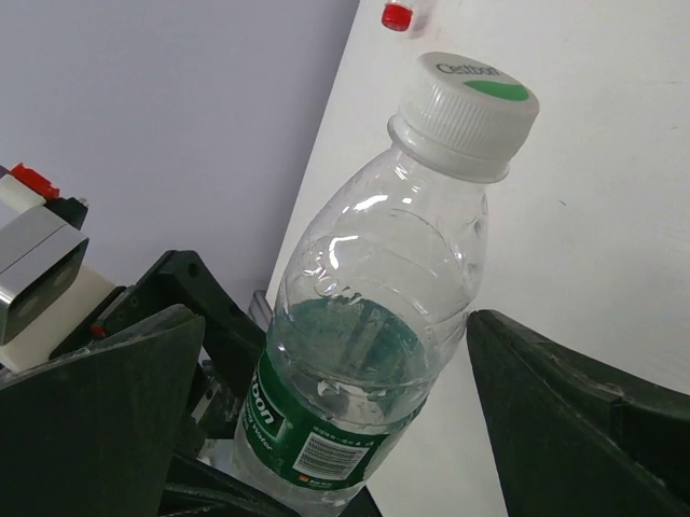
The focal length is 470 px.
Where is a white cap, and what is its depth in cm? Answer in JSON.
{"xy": [463, 121], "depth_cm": 12.0}
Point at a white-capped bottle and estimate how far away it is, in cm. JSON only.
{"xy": [380, 284], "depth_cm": 14.4}
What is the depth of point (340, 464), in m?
0.17
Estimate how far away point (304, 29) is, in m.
0.69
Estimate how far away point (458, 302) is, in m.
0.15
